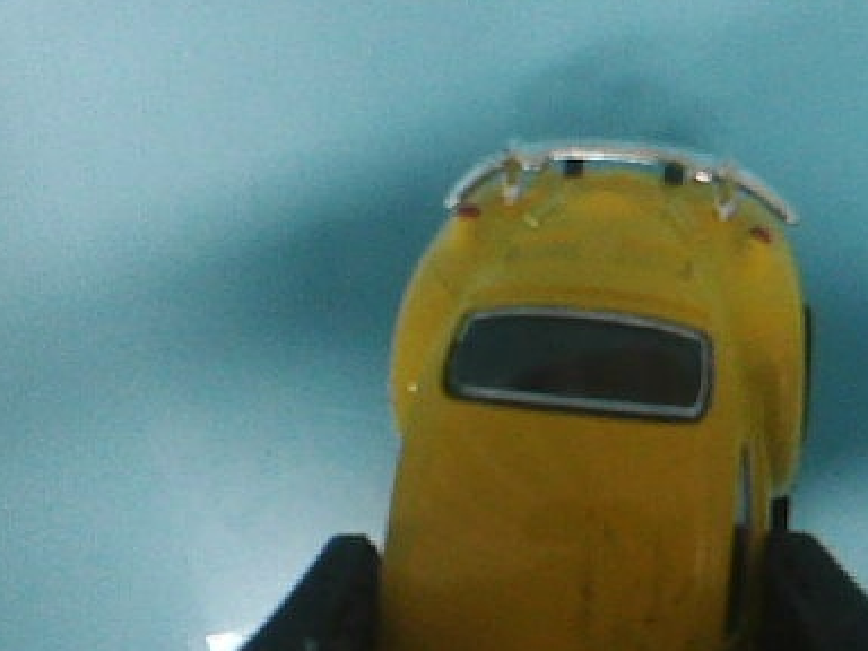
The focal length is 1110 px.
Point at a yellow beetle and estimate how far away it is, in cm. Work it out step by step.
Pixel: (600, 369)
Edges: (386, 535), (756, 561)
Size in the image = √((756 - 386)² + (561 - 535)²) = 371 px
Physical size ≈ 3.5 cm
Distance = focal length · physical size / size in the image = 1110 · 3.5 / 371 = 10.5 cm
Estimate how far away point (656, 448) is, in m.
0.10
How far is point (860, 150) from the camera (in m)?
0.16
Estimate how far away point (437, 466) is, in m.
0.10
